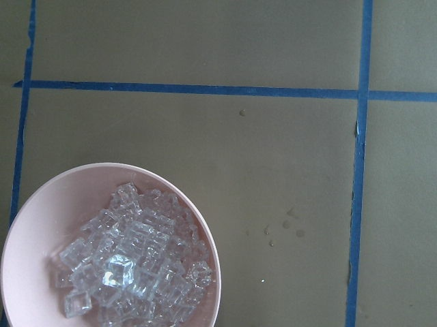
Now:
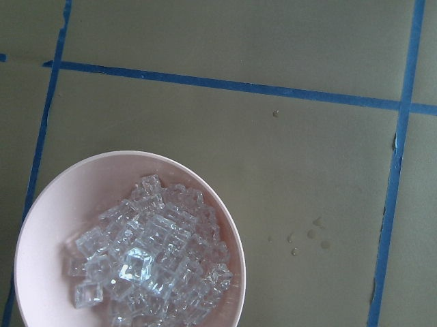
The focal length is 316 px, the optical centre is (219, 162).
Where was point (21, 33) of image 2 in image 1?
out of view
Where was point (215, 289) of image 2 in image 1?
[197, 286]
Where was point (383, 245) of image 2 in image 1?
[354, 228]
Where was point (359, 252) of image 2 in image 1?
[332, 237]
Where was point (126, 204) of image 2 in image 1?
[106, 214]
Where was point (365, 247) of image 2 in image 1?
[338, 232]
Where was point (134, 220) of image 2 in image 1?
[114, 228]
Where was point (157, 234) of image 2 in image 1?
[136, 240]
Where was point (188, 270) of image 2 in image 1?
[170, 271]
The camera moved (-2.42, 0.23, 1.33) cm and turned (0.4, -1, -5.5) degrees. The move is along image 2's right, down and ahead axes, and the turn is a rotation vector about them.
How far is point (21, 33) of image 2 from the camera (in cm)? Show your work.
In image 1: out of view, so can't triangulate
Depth by eye ≈ 39.8 cm
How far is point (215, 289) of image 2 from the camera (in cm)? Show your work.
In image 1: (197, 286)
Lens distortion: small
Corrected for the turn = (197, 286) rotated by (-0.4, 1, 5.5) degrees = (191, 286)
Disparity in x = 191 - 215 = -24 px
Pixels from centre = 191 - 219 = -28 px
Depth = (focal length × move right - pixels from centre × move ahead) / disparity = (316 × (-2.42) - (-28) × 1.33) / (-24) = (-764.72 - (-37.24)) / (-24) = -727.48 / (-24) = 30.3 cm
